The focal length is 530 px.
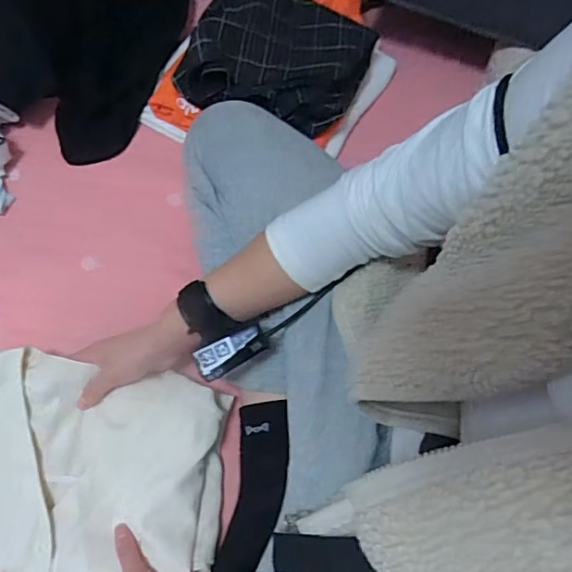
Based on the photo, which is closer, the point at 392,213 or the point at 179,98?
the point at 392,213

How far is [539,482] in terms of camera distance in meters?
0.23

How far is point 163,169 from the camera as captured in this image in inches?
26.98

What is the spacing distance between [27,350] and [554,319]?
460 mm

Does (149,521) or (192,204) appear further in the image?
(192,204)

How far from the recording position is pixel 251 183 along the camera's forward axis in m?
0.54

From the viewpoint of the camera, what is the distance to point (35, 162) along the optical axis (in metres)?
0.66

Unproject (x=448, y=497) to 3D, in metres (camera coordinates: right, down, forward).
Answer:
(0.072, 0.097, 0.250)

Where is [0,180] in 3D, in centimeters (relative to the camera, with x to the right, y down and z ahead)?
(-35.5, -12.9, 62.1)

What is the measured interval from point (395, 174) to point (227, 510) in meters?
0.36

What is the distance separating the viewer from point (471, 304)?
0.28m

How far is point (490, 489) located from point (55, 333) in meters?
0.49

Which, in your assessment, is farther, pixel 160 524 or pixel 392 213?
pixel 160 524

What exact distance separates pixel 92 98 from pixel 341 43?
32.3 cm

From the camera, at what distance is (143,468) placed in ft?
1.63

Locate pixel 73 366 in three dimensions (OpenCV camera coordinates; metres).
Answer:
(-0.221, 0.084, 0.516)

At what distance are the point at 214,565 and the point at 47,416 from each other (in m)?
0.22

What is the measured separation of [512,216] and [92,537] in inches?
17.18

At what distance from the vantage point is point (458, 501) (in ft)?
0.81

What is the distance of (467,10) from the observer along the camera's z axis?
2.267 feet

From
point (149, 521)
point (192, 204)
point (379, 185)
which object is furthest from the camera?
point (192, 204)

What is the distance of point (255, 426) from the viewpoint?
21.53 inches

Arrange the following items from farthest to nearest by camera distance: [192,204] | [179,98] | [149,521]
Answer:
[179,98], [192,204], [149,521]
